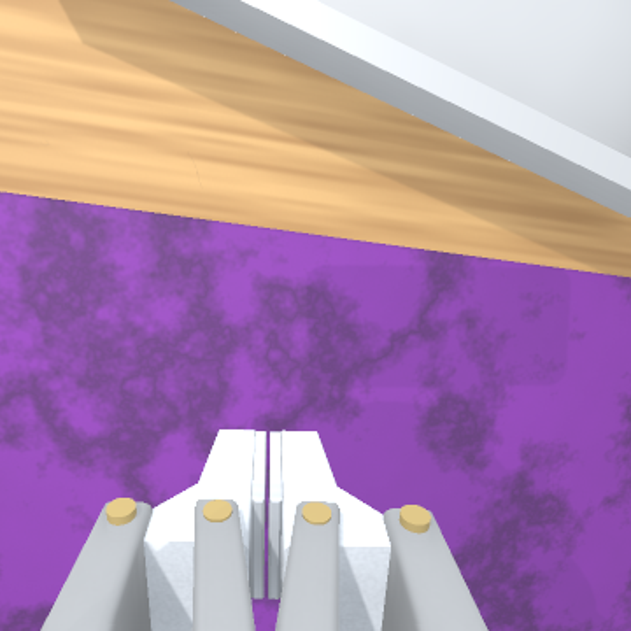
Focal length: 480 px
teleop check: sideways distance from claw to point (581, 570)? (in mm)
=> Just about 130 millimeters to the right.
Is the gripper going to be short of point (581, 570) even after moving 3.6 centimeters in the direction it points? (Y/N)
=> Y
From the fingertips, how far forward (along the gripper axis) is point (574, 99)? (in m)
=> Approximately 0.082 meters.
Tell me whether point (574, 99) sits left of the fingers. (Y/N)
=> N
